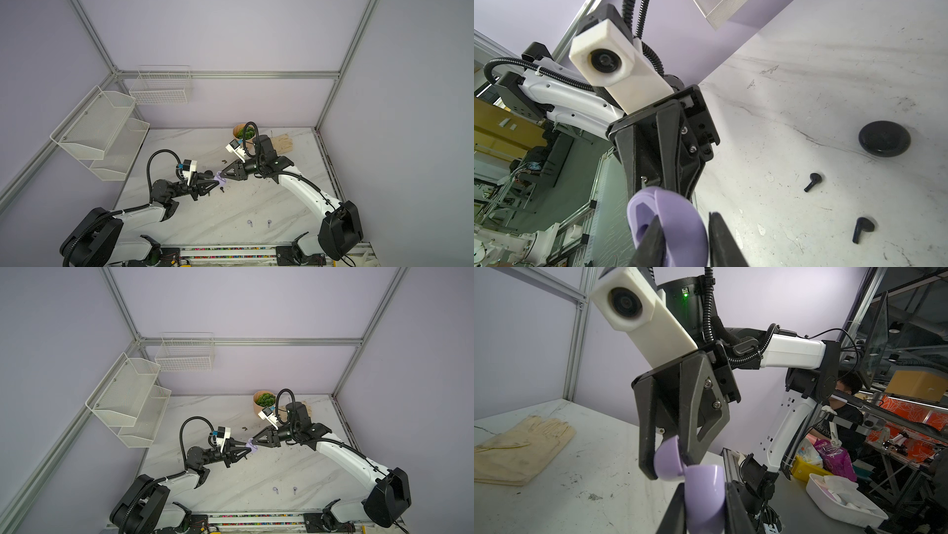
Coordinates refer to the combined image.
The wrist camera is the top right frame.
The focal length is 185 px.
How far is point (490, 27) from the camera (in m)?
0.548
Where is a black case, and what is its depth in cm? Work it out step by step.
Pixel: (884, 138)
Edges: (884, 120), (884, 157)
Size in pixels = 157 - 120 = 37 px
True size ~ 4.8 cm
Distance = focal length * true size / size in pixels = 185 * 4.8 / 37 = 24.0 cm
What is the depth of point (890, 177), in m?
0.242
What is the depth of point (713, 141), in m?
0.189
